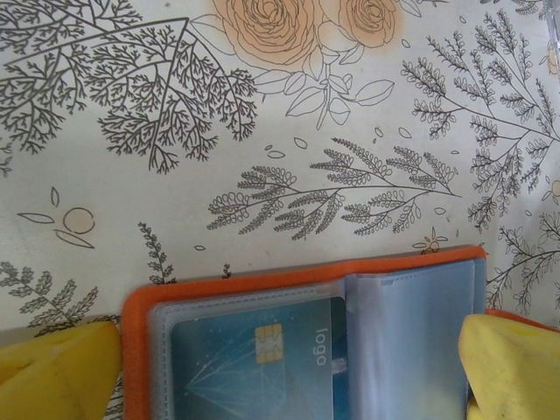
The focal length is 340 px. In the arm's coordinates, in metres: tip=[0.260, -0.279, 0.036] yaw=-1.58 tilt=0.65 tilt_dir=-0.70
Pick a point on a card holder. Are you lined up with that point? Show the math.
Card holder: pixel (262, 282)
Where the gripper would land if lowered straight down: (277, 327)
Error right in the image: about 0.000 m
Error up in the image: about 0.012 m
Image right, in the arm's axes = (cos(yaw), sin(yaw)) = (cos(-1.58), sin(-1.58)) = (-0.009, -1.000)
Image up, in the arm's axes = (-sin(yaw), cos(yaw)) = (1.000, -0.009)
Move = error right * image right + error up * image up = 0.000 * (-0.009, -1.000) + 0.012 * (1.000, -0.009) = (0.012, 0.000) m
Goal = tip + move = (0.260, -0.279) + (0.012, 0.000) = (0.272, -0.279) m
Distance to move = sqrt(0.012^2 + 0.000^2) = 0.012 m
Lined up (within 0.02 m)? 0.012 < 0.02, so yes
